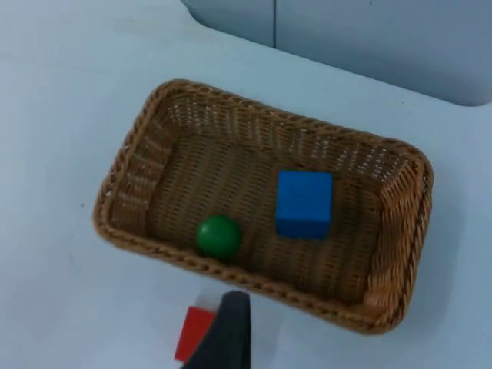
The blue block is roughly 2 inches across.
